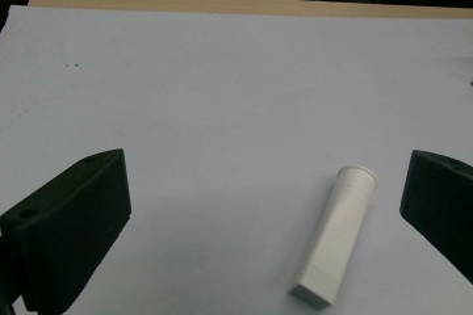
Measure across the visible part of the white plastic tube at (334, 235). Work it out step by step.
True size: about 2.2 cm
Edge pixels: (318, 229), (355, 244)
Size in the image = sqrt((355 - 318)^2 + (244 - 229)^2) = 40 px
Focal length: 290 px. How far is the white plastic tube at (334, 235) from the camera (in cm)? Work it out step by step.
Depth = focal length * true size / size in the image = 290 * 2.2 / 40 = 15.9 cm
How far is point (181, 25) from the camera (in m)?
0.30
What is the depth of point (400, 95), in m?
0.29
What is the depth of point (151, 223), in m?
0.17
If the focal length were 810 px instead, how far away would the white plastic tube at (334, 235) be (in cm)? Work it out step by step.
Depth = focal length * true size / size in the image = 810 * 2.2 / 40 = 44.6 cm
